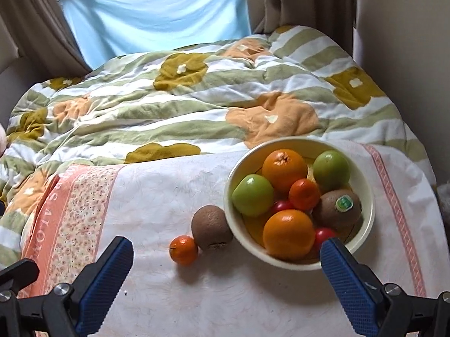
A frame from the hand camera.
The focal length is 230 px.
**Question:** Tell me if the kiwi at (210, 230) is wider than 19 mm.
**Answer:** yes

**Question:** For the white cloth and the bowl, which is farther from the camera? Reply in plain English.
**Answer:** Between the bowl and the white cloth, the one that lies farther from the camera is the bowl.

